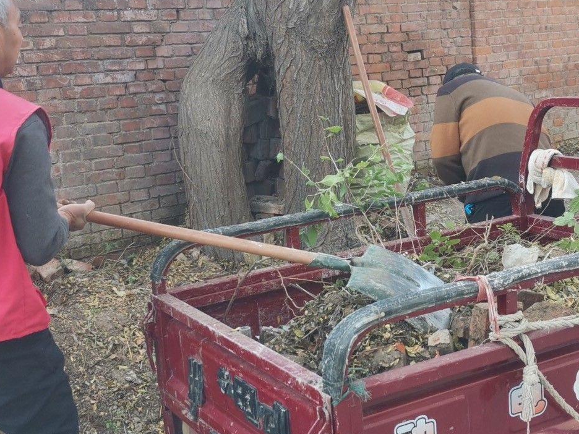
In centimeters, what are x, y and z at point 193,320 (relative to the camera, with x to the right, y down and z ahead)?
(-32, 34, 273)

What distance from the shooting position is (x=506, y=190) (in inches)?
157

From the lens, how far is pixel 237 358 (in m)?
2.54

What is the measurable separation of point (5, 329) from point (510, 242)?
89.9 inches

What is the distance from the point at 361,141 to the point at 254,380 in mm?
3750

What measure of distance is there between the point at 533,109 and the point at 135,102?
2.94 metres

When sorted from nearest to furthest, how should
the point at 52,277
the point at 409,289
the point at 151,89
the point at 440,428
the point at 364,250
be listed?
1. the point at 440,428
2. the point at 409,289
3. the point at 364,250
4. the point at 52,277
5. the point at 151,89

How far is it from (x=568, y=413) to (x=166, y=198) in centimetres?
411

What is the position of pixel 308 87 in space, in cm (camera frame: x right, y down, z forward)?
(12, -81, 508)

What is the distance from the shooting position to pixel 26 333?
7.98 feet

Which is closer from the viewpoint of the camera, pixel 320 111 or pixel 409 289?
pixel 409 289

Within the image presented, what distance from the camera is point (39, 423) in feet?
8.46

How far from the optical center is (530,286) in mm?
2360

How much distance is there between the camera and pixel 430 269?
11.2 feet

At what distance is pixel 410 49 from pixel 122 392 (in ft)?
15.1

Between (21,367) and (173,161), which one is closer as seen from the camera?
(21,367)

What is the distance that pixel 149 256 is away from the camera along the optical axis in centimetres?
576

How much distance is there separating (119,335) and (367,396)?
9.16 ft

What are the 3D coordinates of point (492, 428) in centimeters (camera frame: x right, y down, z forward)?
(58, 61, 237)

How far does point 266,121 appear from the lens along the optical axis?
599 centimetres

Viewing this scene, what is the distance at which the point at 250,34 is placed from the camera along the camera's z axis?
215 inches

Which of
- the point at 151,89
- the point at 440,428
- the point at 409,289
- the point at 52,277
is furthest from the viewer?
the point at 151,89

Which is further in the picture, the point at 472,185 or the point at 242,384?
the point at 472,185
